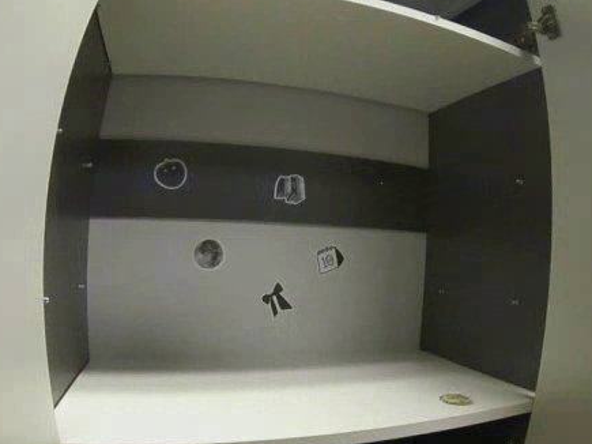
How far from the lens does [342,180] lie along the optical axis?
63.0 centimetres

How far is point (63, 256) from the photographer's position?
1.300 ft

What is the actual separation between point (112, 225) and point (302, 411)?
0.363m

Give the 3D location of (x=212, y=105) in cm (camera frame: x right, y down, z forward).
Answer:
(-11.8, -19.1, 59.6)

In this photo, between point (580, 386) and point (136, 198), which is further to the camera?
point (136, 198)

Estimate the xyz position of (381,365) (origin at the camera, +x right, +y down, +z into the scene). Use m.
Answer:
(0.114, 0.214, 0.540)

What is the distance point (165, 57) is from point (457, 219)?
0.474 meters

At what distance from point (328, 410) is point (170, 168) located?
399mm

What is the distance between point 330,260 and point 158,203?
0.829 feet

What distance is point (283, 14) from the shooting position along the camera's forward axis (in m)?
0.427

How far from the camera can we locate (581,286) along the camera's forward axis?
36.0cm

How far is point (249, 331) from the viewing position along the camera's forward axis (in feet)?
1.865

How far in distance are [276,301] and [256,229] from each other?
0.115 metres

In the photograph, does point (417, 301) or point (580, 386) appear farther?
point (417, 301)

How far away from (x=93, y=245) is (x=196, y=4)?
0.357 metres

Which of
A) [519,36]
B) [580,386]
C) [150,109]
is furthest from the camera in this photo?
[150,109]

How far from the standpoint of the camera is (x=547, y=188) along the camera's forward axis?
0.430 meters

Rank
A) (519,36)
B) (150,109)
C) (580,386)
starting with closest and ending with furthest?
(580,386) → (519,36) → (150,109)

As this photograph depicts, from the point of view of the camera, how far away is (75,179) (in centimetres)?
43.6

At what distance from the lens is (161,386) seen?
0.412m

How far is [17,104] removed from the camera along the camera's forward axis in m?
0.203

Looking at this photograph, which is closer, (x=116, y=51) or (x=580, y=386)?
(x=580, y=386)

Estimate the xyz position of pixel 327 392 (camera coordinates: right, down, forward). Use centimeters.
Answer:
(3.2, 20.2, 42.3)
